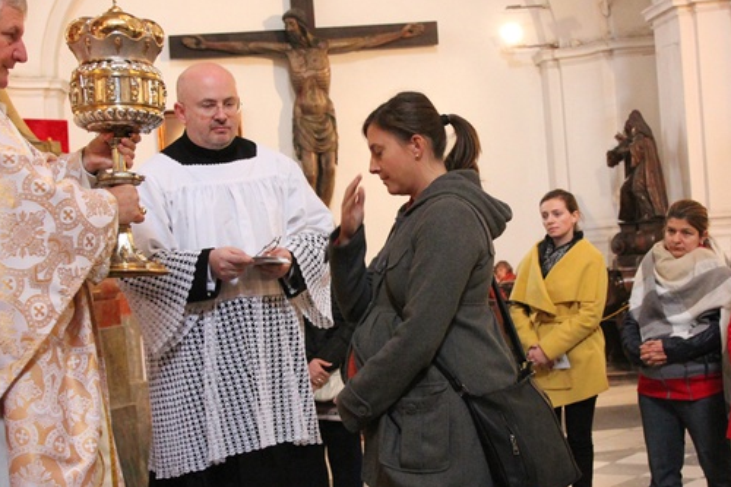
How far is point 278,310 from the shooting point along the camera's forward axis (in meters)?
4.16

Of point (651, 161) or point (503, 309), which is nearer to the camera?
point (503, 309)

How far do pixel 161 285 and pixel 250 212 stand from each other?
16.7 inches

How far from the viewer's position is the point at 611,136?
14957 millimetres

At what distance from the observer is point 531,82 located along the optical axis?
15.5 meters

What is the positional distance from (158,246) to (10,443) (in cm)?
114

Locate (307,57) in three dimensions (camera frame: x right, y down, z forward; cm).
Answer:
(-67, -217, 1483)

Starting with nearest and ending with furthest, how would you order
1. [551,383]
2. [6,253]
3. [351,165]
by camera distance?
[6,253] < [551,383] < [351,165]

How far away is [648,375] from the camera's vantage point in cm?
508

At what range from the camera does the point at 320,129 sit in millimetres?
14674

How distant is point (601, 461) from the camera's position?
26.2 feet

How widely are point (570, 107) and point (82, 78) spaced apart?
39.8 feet

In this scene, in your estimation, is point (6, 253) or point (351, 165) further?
point (351, 165)

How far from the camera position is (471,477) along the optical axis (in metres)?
3.12

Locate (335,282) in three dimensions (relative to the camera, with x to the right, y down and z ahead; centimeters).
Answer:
(-8, 11, 355)

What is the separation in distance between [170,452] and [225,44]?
11139mm

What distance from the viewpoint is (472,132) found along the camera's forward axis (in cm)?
400

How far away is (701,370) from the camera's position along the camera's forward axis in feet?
16.3

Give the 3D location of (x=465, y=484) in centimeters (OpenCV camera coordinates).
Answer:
(25, 60, 311)

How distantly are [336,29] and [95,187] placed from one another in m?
11.9

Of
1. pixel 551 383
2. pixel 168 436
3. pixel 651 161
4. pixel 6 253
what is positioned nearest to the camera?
pixel 6 253

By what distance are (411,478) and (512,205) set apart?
12.1 m

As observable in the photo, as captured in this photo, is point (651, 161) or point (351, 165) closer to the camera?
point (651, 161)
